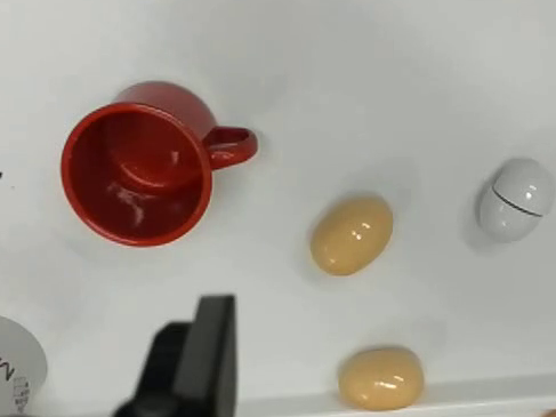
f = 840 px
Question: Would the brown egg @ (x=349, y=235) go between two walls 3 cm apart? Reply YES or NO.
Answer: NO

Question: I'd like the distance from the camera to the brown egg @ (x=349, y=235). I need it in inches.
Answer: approximately 22.0 in

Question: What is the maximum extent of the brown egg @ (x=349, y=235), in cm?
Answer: approximately 6.3 cm

